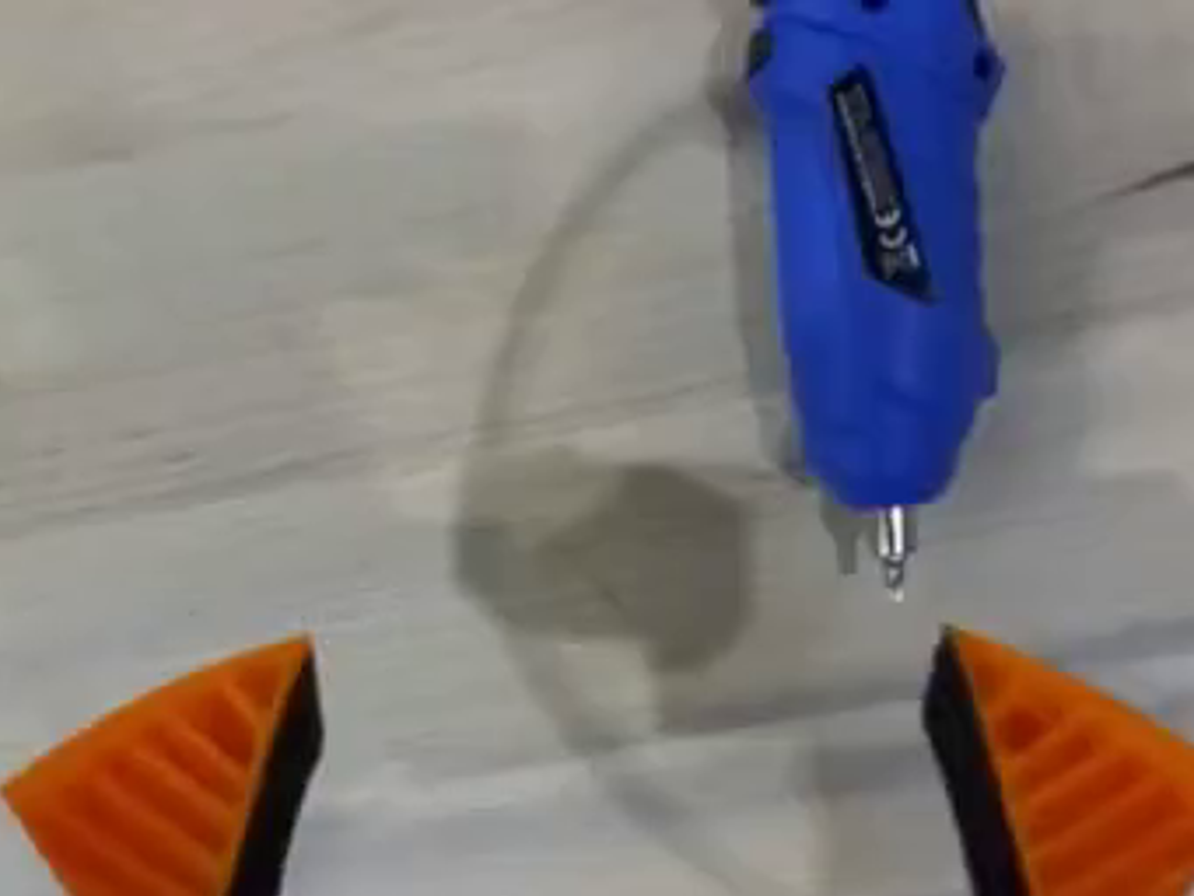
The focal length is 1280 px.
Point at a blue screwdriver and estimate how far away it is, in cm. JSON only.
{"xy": [873, 71], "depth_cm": 27.4}
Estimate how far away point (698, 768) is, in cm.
35.9
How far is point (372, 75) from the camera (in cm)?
32.3
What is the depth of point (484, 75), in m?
0.321
